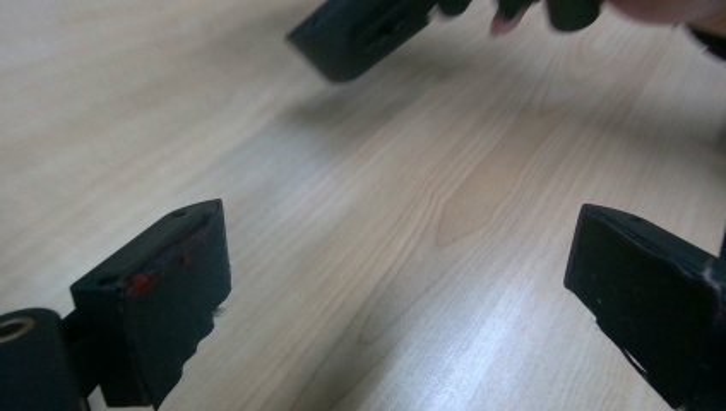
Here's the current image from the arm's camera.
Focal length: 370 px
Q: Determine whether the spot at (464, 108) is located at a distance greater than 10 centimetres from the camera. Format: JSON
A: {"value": true}
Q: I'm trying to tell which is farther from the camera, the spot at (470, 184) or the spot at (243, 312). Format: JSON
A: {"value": "spot at (470, 184)"}
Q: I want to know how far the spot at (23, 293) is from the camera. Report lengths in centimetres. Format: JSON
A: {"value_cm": 13.3}
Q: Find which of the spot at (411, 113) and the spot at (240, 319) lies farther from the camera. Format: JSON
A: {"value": "spot at (411, 113)"}
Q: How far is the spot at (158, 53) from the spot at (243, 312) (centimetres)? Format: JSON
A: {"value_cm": 15.0}
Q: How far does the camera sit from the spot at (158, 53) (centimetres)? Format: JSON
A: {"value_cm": 20.0}
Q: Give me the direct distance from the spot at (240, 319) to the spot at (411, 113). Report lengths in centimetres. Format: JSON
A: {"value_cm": 14.4}
